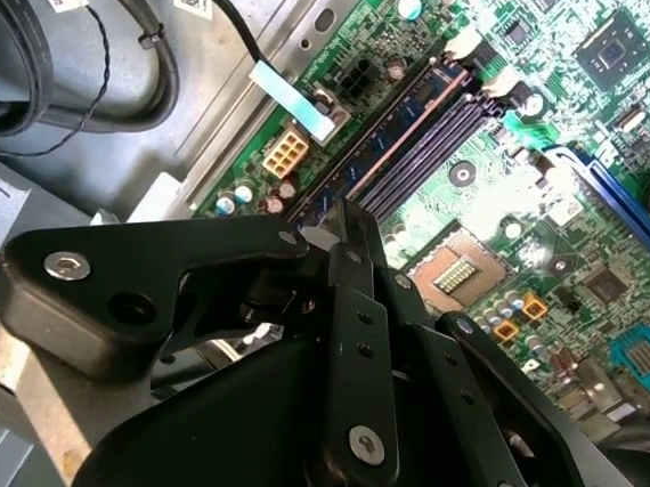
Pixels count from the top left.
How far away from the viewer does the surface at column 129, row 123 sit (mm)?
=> 192 mm
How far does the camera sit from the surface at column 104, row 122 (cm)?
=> 18.9 cm
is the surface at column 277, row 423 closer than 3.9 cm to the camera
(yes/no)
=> no
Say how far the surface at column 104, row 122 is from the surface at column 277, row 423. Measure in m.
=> 0.167 m
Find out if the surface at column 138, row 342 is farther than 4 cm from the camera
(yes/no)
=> yes
